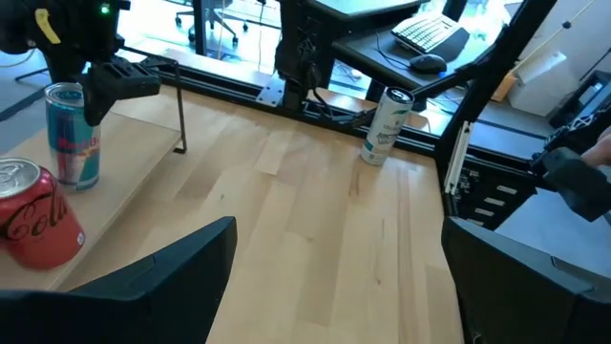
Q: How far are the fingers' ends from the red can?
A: ~336 mm
